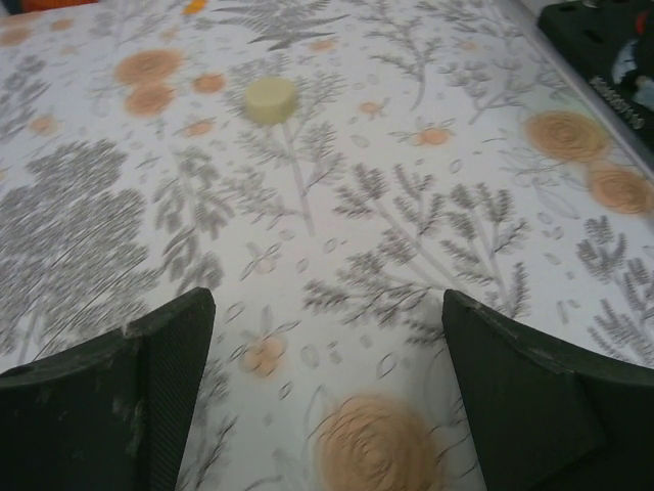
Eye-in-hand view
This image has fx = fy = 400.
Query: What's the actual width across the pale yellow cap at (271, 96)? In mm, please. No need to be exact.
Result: 30 mm.
